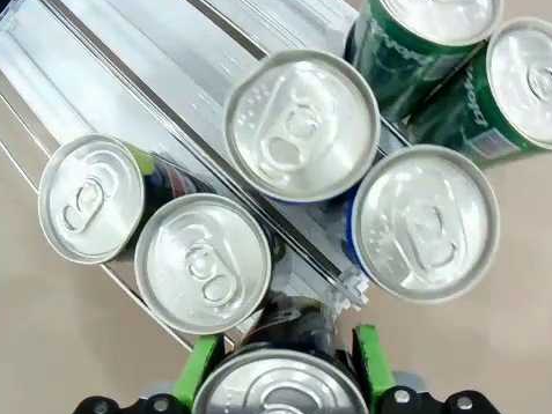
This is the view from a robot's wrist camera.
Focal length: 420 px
At what distance from the camera does the spot at (x=427, y=118) appear?
about 20.9 cm

What's the z-distance of the spot at (x=284, y=349) from the camera?
about 10.7 cm

What distance separates the spot at (x=544, y=104) from the camera?
about 13.0 cm

Find the depth of the spot at (x=168, y=265).
about 14.6 cm

Distance of the spot at (x=152, y=134) from the lens?
about 27.7 cm

